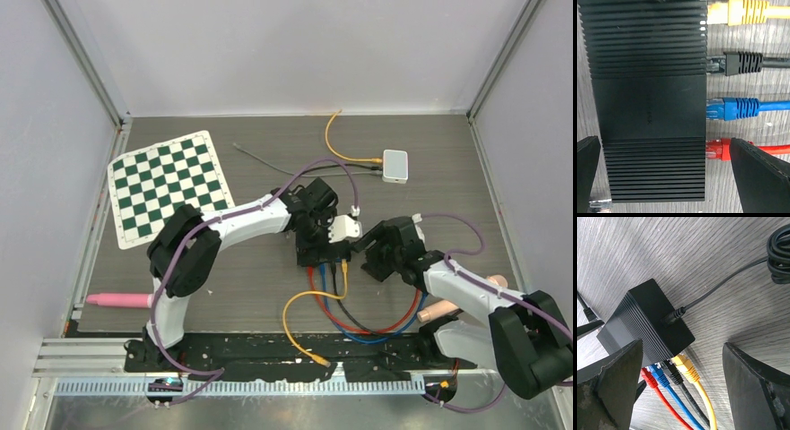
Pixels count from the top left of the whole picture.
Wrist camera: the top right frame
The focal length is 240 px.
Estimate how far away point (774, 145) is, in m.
0.178
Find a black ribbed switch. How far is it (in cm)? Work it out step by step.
Location: (649, 88)
Edge pixels: (593, 91), (706, 89)
Size in pixels = √((706 - 593)² + (91 - 89)²) = 113 px
Physical size ≈ 6.4 cm
Distance = focal length · physical size / size in pixels = 240 · 6.4 / 113 = 13.6 cm
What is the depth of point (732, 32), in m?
0.148
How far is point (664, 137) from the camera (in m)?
0.146
